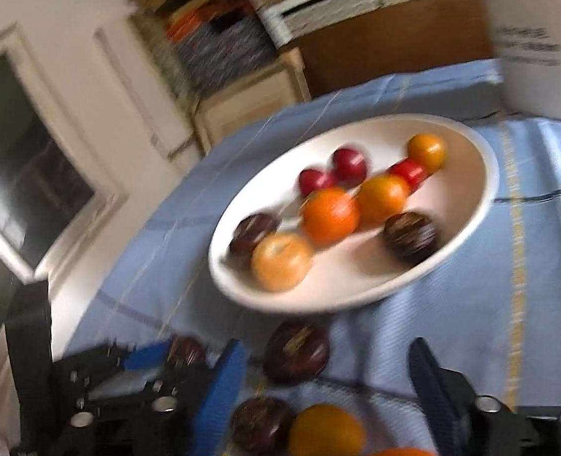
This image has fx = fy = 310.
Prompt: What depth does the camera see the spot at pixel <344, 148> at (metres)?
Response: 0.286

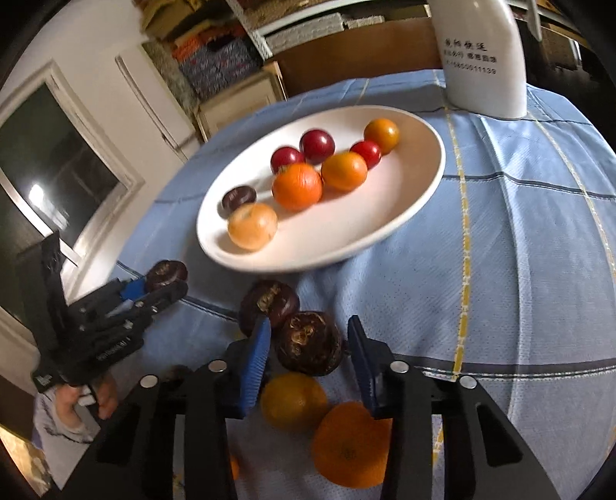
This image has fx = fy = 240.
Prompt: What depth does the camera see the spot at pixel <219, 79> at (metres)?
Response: 1.049

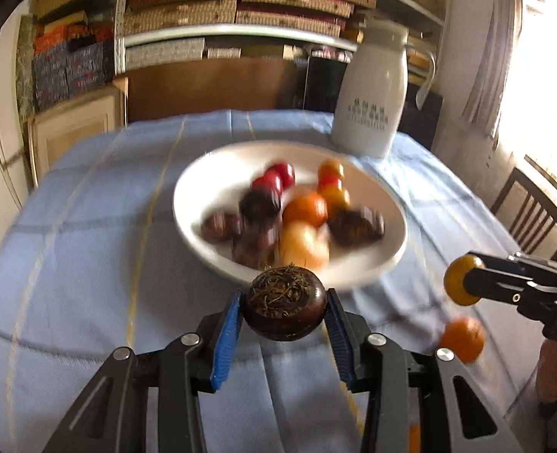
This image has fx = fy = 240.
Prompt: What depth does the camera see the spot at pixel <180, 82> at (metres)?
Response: 0.882

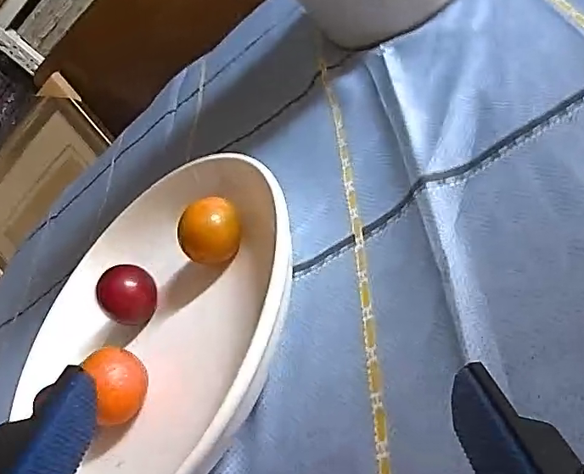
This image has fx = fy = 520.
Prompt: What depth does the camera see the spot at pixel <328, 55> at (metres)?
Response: 0.385

